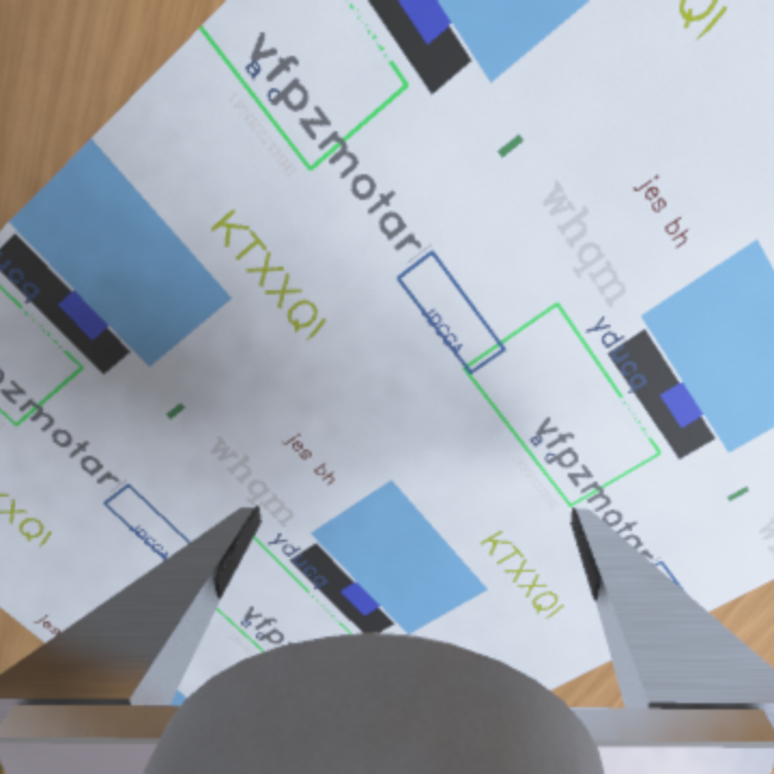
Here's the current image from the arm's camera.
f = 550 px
Could you work out the full three-part move from my fingertips to the sheet of paper at [461, 325]? Right by 0.011 meters, up by 0.041 meters and forward by 0.026 meters
In the wrist cam view, is the spot at [370, 211] up or down from where the gripper points, and by how much? Up by 0.069 meters
Horizontal and vertical move so the jaws point at the spot at [216, 82]? Left by 0.045 meters and up by 0.097 meters
Check: the spot at [370, 211] lies to the left of the end effector? Answer yes or no. Yes
